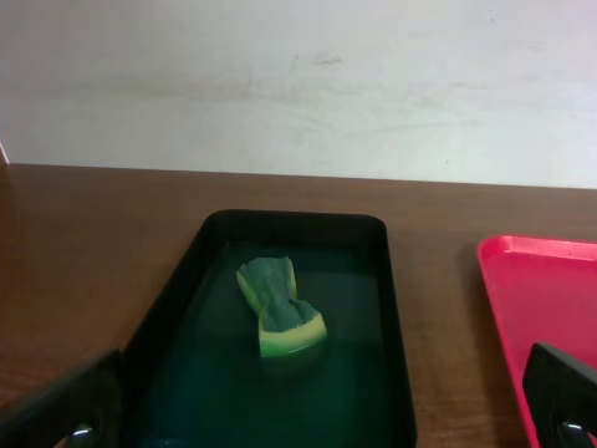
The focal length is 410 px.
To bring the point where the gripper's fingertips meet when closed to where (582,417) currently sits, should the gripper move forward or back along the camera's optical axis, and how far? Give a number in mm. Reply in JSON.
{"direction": "back", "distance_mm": 23}

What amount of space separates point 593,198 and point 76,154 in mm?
787

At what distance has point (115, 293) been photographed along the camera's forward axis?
1.293 ft

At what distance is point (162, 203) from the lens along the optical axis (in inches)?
21.92

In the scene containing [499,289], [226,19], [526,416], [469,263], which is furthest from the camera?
[226,19]

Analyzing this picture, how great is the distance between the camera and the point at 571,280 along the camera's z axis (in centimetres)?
38.7

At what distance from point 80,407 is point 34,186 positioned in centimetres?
63.7

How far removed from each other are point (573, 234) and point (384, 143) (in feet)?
0.90

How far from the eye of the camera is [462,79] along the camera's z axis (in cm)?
52.8

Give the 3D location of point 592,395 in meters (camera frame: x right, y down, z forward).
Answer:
(0.053, 0.031, 0.068)

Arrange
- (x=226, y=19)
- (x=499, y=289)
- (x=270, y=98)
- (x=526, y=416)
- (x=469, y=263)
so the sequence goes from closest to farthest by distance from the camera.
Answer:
(x=526, y=416) < (x=499, y=289) < (x=469, y=263) < (x=226, y=19) < (x=270, y=98)

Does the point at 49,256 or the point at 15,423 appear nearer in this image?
the point at 15,423

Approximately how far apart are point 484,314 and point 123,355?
0.958 feet

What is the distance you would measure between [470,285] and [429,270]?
1.70 inches

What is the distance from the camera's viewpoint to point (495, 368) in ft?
0.98

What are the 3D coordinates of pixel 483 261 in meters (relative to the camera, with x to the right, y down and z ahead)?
(0.189, 0.039, 0.398)

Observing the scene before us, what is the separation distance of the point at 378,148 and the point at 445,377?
374mm

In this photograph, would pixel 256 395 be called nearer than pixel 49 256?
Yes

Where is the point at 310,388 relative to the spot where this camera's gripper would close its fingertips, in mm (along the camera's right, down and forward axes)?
(3, 85, 196)

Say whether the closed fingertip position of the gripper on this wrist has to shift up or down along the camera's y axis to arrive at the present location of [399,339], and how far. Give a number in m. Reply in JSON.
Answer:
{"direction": "down", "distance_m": 0.049}

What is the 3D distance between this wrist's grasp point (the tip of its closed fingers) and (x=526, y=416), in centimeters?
23.7

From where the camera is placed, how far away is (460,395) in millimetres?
282

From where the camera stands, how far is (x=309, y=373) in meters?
0.30

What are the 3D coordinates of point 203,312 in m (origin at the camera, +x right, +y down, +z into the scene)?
(-0.082, 0.078, 0.361)

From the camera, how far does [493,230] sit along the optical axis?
1.558 ft

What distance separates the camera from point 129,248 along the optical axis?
0.46 metres

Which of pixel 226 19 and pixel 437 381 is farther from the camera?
pixel 226 19
